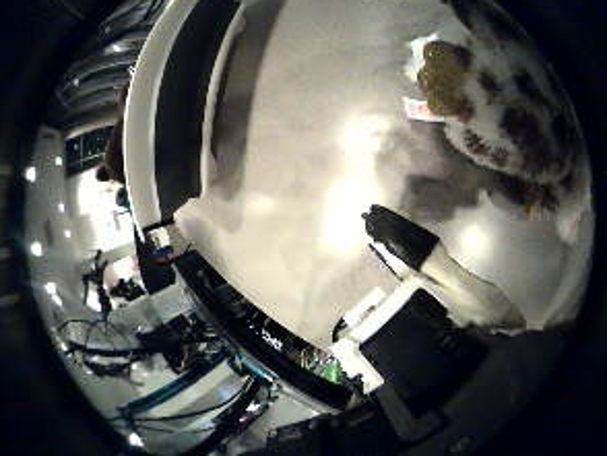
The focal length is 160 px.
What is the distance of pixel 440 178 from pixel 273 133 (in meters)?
0.14

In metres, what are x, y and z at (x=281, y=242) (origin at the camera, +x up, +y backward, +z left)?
(-0.016, -0.172, 0.024)

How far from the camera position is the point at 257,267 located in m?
0.22

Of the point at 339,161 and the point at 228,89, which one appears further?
the point at 228,89

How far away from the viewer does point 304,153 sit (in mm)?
124

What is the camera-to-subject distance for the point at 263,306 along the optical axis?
0.25 meters

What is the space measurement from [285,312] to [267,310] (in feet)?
0.16

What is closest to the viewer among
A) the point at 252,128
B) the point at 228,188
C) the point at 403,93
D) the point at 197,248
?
the point at 403,93

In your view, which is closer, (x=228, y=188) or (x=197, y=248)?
(x=228, y=188)

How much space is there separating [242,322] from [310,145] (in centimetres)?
38.7

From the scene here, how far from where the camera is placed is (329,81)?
9.0 centimetres

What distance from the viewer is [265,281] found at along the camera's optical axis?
0.719 feet

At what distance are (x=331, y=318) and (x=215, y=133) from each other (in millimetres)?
296

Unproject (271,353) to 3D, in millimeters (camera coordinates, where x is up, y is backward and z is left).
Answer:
(-257, -264, 66)

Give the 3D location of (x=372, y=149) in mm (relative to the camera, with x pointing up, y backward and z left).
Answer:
(54, -94, -48)

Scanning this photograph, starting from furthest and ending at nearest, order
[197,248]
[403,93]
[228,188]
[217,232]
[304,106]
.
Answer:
[197,248]
[217,232]
[228,188]
[304,106]
[403,93]

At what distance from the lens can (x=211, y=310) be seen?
32.8 centimetres

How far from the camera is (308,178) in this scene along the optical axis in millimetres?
130

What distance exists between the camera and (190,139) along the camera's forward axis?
5.57 inches

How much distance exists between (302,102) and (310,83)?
0.02m

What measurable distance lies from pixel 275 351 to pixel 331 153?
359 millimetres

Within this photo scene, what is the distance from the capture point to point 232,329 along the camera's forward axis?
0.30 meters

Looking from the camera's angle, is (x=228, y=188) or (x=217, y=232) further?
(x=217, y=232)
